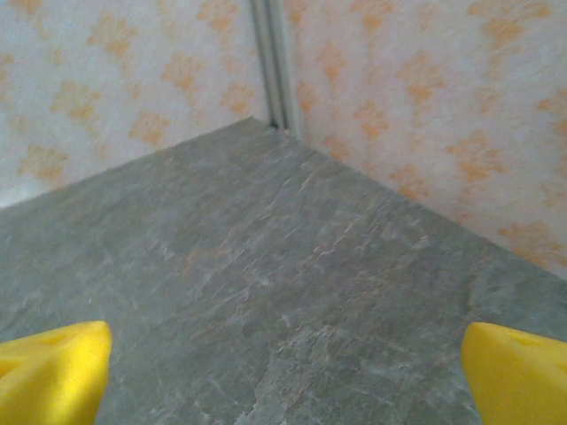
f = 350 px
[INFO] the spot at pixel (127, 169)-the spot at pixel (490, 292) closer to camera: the spot at pixel (490, 292)
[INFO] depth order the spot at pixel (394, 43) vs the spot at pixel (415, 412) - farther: the spot at pixel (394, 43)
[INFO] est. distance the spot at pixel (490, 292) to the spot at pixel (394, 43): 252 millimeters
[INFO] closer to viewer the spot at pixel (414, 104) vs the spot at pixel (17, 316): the spot at pixel (17, 316)
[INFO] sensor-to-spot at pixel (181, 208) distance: 385 millimeters
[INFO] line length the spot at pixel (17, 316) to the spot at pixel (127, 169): 246 millimeters
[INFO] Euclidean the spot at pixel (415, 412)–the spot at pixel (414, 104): 285 millimeters
